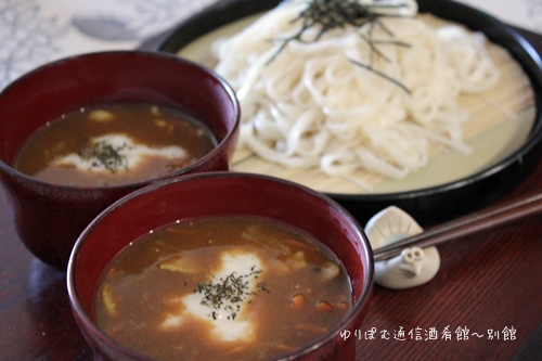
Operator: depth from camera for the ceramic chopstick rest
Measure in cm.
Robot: Approx. 43.9 centimetres
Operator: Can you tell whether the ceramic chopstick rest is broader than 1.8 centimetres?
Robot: Yes
